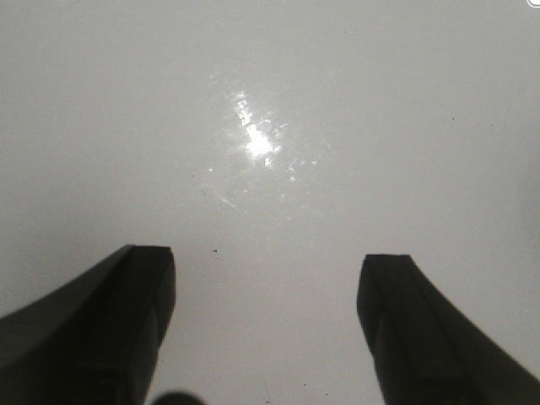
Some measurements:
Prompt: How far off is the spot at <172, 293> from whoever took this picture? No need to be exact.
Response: 0.11 m

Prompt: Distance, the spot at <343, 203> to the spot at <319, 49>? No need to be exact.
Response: 0.16 m

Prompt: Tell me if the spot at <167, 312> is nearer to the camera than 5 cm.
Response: No

